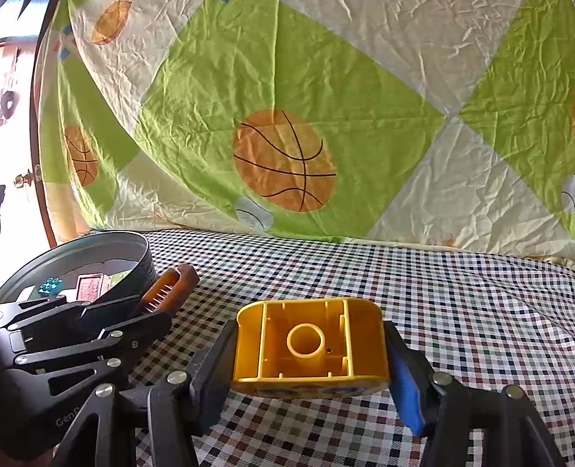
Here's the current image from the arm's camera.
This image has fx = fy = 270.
Depth reading at the yellow toy block at x=312, y=343?
8.8 centimeters, roughly.
Does the checkered cloth at x=477, y=304 or the tin at x=89, y=244 sit farther from the camera?
The more distant is the tin.
Pixel x=309, y=242 is how far from the camera?
Close to 42.8 centimeters.
Could you estimate how far pixel x=343, y=329 is from the camera?
8.8 centimeters.
What distance separates pixel x=241, y=127 from the camera?
I'd say 37.0 centimeters.
Which is the more distant of pixel x=462, y=317 and pixel x=447, y=136?
pixel x=447, y=136
From the viewpoint of this shot, is pixel x=504, y=212 under 20 centimeters away?
No.
